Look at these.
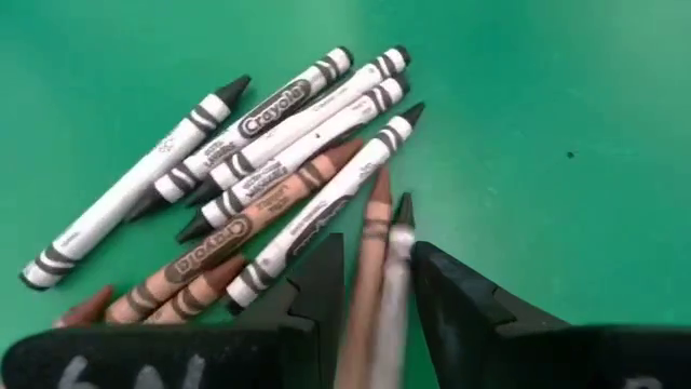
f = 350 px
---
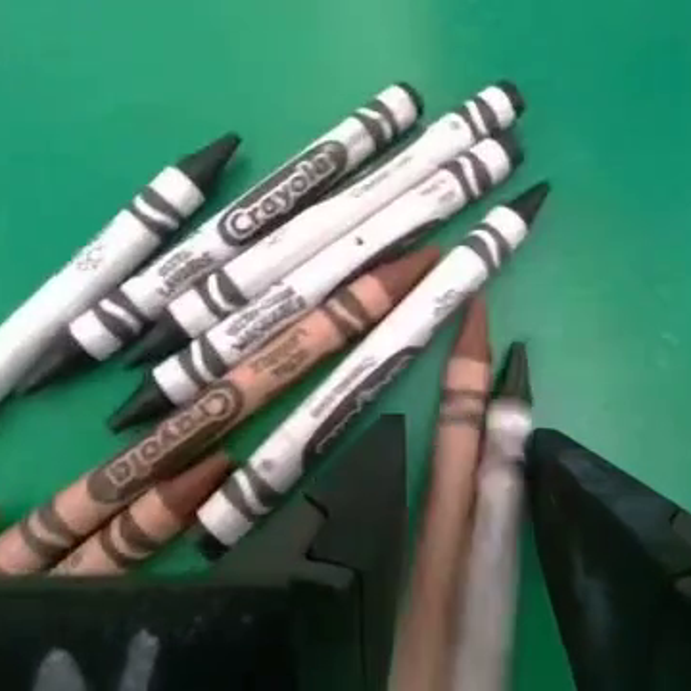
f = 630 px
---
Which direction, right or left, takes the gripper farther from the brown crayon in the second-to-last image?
Right.

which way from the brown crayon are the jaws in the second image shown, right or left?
Right.

